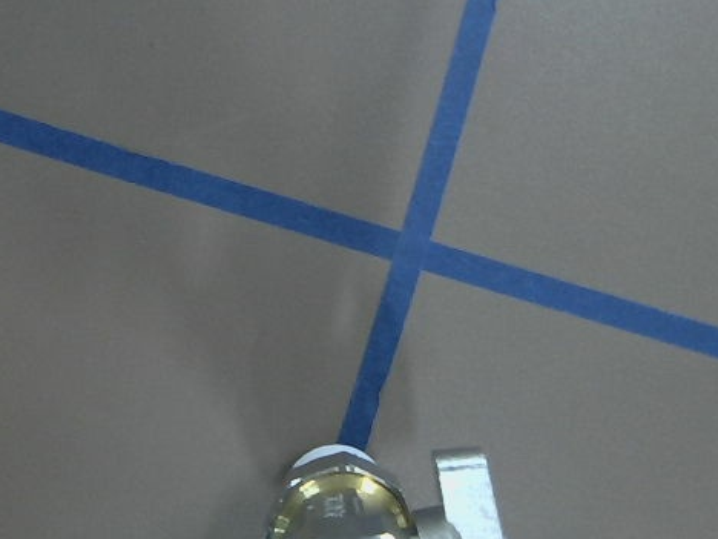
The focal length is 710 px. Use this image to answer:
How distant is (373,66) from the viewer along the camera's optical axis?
0.227m

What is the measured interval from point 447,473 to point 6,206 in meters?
0.156

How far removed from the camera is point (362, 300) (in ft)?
0.765

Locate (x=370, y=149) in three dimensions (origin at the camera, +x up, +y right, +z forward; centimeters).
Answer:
(3.9, 0.4, 22.9)

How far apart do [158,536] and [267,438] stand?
0.049 m

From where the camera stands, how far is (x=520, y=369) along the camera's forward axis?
0.241 m

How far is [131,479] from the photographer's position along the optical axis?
231 millimetres

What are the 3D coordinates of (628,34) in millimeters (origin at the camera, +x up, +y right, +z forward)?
(76, 87, 234)

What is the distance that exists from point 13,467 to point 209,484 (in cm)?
6.4

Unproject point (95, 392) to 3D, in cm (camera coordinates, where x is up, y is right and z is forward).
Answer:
(-4.0, -8.5, 22.7)

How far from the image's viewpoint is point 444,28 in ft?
0.748

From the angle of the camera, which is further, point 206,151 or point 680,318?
point 680,318

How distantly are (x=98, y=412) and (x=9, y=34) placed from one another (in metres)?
0.124

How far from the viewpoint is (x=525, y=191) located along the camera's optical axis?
23.5 cm

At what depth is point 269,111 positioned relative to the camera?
225 millimetres

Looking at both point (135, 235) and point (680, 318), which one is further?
point (680, 318)

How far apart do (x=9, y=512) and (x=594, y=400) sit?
196 mm

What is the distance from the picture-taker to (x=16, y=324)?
0.730ft

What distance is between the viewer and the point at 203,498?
23.4 cm

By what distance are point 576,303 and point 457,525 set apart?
0.089 meters
